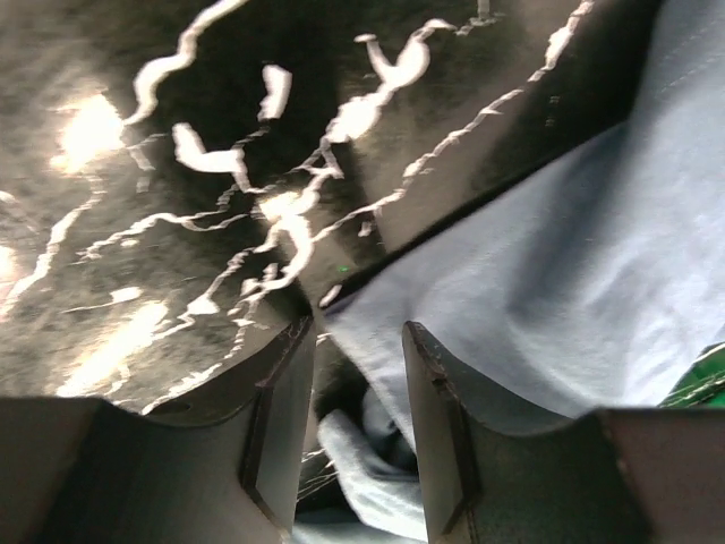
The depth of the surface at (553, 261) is 13.9 centimeters.
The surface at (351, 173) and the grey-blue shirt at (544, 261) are 7.1 centimeters apart.
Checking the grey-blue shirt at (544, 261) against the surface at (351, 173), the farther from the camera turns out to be the grey-blue shirt at (544, 261).
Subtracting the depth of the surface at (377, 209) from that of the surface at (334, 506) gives 16.6 centimeters.
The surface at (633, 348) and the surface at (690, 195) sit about 5.1 centimeters from each other.
